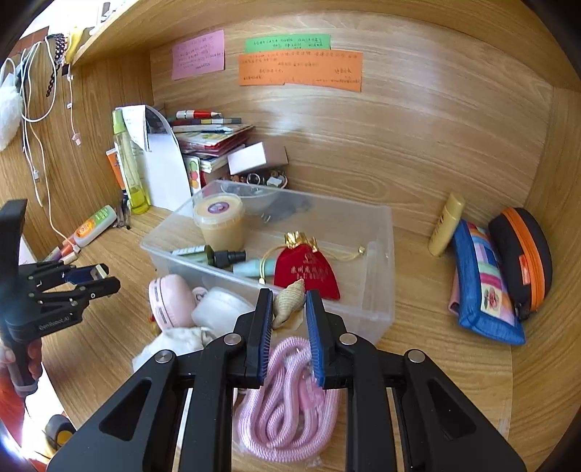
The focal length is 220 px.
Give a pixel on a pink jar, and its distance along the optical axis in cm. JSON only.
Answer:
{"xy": [171, 301], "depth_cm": 17.6}

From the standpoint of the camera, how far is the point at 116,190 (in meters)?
0.39

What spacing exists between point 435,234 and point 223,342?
33.5 cm

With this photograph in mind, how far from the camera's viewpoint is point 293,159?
36.7 centimetres

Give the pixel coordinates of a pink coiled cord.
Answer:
(287, 396)

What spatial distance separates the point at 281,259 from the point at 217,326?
117 millimetres

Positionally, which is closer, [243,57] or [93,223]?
[243,57]

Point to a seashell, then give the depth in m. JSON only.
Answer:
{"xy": [289, 302], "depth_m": 0.118}

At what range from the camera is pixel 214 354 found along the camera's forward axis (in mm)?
69

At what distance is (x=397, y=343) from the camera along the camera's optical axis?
201 millimetres

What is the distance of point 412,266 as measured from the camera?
0.939 feet

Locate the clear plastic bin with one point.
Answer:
(378, 276)

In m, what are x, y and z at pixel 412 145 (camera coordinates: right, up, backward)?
(0.183, 0.140, -0.267)

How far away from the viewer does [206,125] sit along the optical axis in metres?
0.33

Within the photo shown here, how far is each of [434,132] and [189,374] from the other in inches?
14.25

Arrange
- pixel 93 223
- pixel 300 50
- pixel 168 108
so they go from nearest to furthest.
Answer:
pixel 300 50
pixel 93 223
pixel 168 108

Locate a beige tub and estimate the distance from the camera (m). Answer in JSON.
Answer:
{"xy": [219, 222], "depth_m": 0.255}

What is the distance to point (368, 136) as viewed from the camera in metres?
0.29

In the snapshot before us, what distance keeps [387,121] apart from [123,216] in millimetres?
500

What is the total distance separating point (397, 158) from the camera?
11.44 inches

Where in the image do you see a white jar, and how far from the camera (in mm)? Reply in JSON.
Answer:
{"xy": [222, 309], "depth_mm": 171}

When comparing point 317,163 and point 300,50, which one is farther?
point 317,163

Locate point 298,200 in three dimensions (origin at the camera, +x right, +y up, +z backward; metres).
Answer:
(0.015, 0.053, -0.291)
